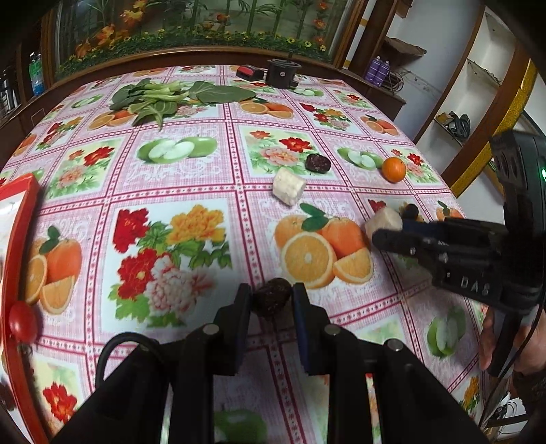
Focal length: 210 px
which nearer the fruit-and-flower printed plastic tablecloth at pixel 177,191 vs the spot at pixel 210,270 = the spot at pixel 210,270
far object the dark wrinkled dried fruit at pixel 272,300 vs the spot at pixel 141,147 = the spot at pixel 141,147
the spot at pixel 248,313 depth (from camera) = 101 mm
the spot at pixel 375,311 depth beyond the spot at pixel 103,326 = 49 mm
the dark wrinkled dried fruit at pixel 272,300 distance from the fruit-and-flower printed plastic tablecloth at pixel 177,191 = 117 mm
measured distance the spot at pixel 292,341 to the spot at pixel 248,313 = 41 mm
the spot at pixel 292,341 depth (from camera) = 119 mm
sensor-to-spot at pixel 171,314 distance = 111 mm
